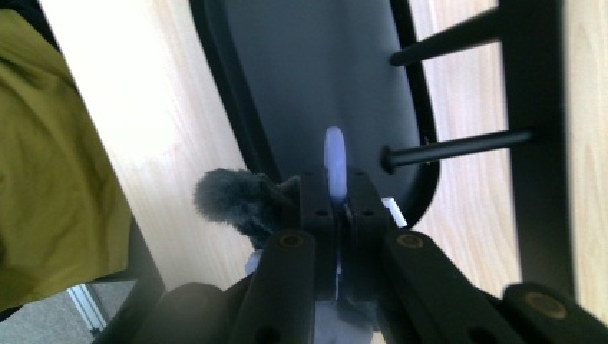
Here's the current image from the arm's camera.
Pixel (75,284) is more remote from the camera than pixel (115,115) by 140 mm.
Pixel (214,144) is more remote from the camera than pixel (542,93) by 205 mm.
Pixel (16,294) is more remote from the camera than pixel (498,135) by 301 mm.
